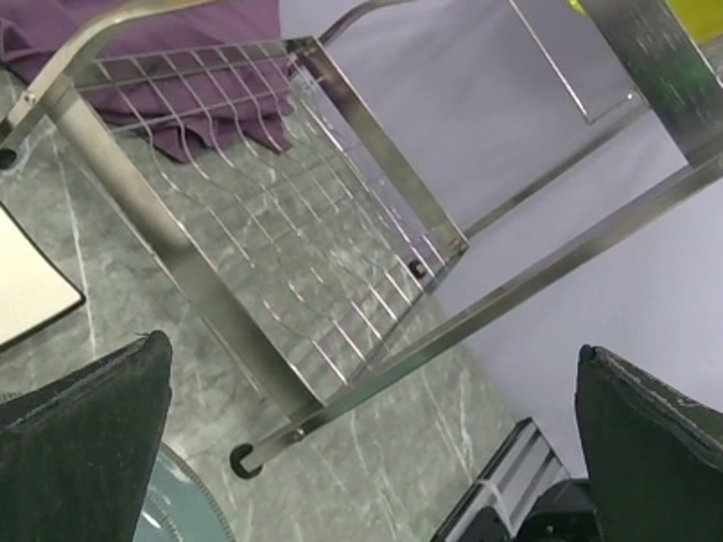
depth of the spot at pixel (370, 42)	81 centimetres.
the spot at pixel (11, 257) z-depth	41 centimetres.
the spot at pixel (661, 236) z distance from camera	71 centimetres.
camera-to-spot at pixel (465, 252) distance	78 centimetres.
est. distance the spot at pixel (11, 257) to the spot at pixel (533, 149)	53 centimetres.
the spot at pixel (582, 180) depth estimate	74 centimetres.
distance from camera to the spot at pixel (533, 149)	75 centimetres.
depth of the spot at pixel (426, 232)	77 centimetres.
